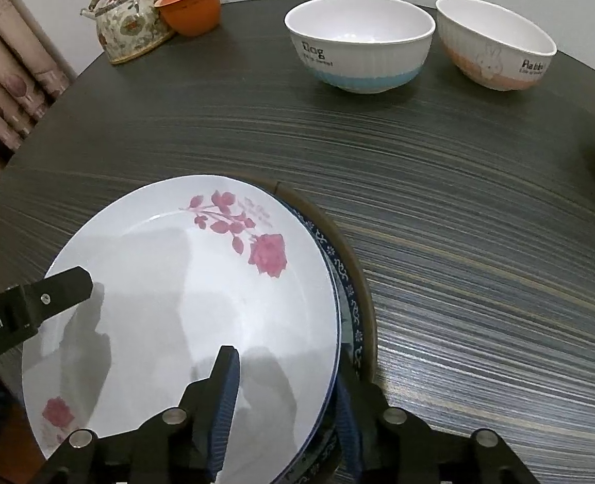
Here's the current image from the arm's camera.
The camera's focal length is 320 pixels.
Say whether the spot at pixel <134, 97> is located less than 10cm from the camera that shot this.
No
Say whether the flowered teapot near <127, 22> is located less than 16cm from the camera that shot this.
No
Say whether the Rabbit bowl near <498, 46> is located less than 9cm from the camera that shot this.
No
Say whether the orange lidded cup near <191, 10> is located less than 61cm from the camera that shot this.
Yes
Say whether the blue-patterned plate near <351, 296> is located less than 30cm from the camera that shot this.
Yes
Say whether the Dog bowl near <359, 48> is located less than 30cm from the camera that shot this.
Yes
